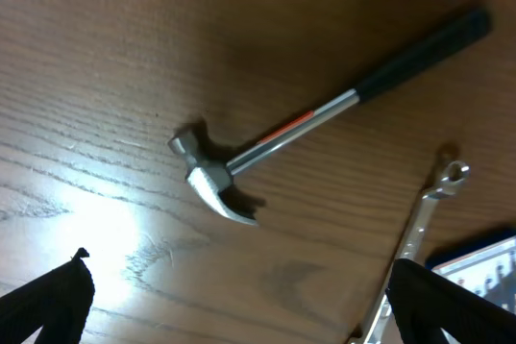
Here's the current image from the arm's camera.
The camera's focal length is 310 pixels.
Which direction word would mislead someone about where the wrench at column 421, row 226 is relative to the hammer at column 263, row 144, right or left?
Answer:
left
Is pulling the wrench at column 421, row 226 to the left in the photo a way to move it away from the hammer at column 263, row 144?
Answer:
no
